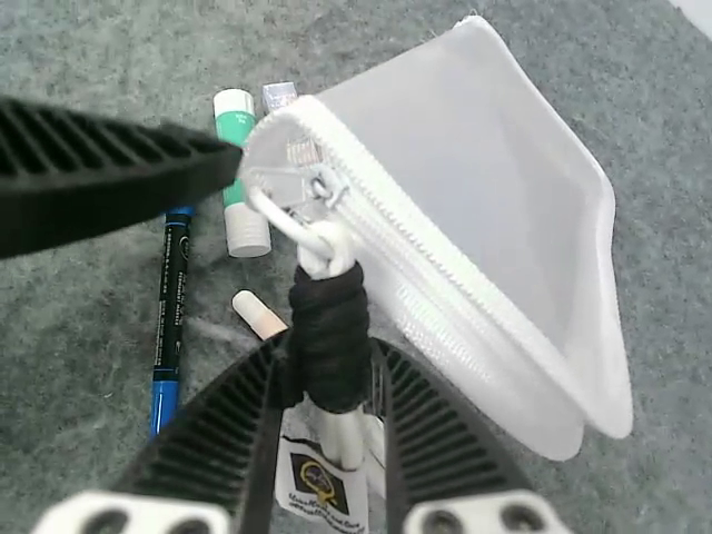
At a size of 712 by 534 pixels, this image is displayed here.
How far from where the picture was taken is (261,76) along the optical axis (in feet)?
0.927

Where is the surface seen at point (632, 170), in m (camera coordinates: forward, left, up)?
(0.311, -0.164, 0.060)

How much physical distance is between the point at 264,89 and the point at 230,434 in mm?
225

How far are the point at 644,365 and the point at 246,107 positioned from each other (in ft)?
0.817

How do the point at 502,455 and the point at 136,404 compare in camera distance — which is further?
the point at 136,404

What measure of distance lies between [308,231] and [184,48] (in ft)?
0.692

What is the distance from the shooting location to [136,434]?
21.5cm

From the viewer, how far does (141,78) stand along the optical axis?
0.881 feet

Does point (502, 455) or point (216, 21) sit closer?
point (502, 455)

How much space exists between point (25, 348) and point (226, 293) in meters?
0.087

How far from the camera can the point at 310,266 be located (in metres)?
0.128

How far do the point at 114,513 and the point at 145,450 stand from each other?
15 millimetres

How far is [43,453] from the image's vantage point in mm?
207

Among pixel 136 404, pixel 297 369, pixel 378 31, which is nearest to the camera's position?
pixel 297 369

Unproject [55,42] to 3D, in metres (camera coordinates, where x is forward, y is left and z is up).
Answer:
(0.268, 0.167, 0.121)

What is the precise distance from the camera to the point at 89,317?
226 millimetres

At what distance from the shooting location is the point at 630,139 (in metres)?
0.322

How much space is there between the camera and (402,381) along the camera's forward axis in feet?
0.372

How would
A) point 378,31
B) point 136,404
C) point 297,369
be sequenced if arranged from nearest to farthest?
point 297,369
point 136,404
point 378,31

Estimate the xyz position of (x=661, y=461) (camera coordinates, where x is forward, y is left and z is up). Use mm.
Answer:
(252, -148, -97)

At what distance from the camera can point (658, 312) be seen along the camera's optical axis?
0.279 meters

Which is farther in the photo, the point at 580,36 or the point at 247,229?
the point at 580,36

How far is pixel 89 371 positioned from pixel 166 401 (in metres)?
0.038
